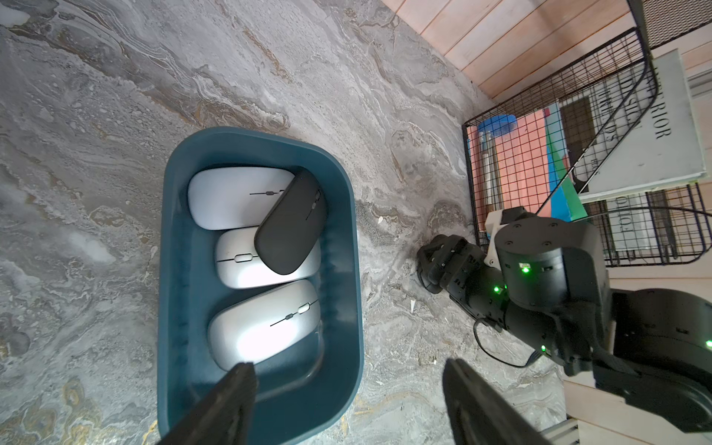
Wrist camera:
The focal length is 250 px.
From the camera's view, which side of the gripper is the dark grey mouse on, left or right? Left.
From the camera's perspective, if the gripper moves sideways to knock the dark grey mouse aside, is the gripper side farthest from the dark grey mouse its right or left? Right.
